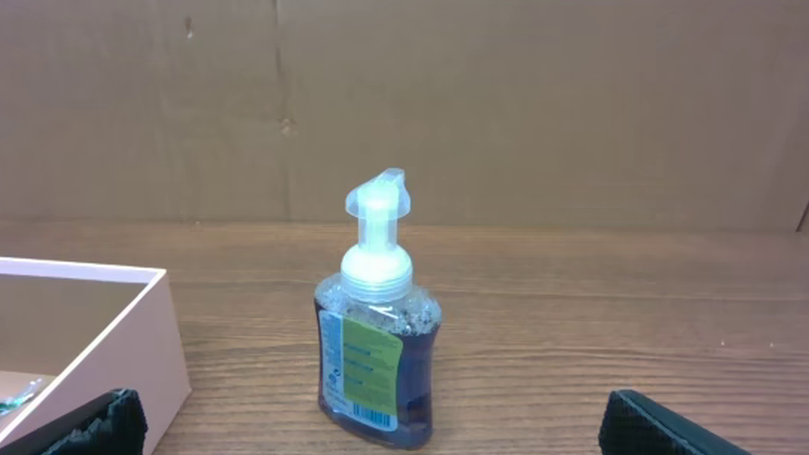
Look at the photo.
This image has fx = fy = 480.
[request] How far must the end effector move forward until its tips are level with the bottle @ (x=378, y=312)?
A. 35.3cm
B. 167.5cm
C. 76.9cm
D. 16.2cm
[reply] D.
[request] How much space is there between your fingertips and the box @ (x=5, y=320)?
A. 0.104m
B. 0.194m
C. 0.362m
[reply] C.
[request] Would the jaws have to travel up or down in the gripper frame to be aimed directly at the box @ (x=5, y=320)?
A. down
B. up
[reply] A.
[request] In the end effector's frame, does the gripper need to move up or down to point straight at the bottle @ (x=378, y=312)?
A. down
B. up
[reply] A.
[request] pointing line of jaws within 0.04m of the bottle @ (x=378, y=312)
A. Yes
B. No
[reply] B.
